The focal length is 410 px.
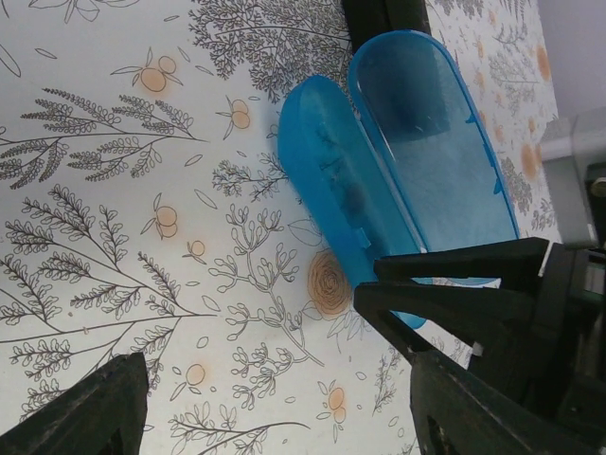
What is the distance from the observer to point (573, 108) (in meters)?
0.606

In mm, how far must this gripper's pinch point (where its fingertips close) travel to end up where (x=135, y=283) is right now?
92

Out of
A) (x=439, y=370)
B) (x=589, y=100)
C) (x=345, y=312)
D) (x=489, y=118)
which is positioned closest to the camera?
(x=439, y=370)

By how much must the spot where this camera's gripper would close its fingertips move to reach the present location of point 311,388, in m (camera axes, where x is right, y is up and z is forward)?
(0.010, -0.052, 0.127)

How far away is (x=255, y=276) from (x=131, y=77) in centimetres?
10.7

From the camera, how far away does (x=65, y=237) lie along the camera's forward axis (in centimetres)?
14.5

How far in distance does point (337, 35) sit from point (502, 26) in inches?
12.13

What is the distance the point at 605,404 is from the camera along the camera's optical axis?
128 mm

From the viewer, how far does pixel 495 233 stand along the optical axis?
0.917ft

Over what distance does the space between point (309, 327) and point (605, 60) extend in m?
0.601

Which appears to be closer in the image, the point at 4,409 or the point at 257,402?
the point at 4,409

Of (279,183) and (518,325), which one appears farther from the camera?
(279,183)

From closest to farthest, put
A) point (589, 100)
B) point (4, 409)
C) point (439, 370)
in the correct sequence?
1. point (439, 370)
2. point (4, 409)
3. point (589, 100)

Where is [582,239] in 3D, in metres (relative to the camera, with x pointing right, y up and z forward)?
(0.092, -0.004, 0.141)

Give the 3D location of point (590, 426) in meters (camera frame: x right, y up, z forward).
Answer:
(0.088, -0.061, 0.132)

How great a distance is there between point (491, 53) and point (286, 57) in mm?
309

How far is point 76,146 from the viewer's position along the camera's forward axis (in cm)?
15.0

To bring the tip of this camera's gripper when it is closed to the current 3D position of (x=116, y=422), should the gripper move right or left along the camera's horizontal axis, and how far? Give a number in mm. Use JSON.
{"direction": "left", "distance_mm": 31}

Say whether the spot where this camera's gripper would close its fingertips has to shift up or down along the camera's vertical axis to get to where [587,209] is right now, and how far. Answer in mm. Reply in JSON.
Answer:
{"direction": "up", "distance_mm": 40}

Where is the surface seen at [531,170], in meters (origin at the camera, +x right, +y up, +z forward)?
(0.262, 0.066, 0.491)

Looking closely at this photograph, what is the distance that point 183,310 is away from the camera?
0.572 ft

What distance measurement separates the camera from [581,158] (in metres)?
0.130

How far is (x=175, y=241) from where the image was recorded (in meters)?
0.175

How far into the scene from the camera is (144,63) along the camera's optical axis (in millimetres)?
173

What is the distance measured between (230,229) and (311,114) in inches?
2.79

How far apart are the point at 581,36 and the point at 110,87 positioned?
661 mm
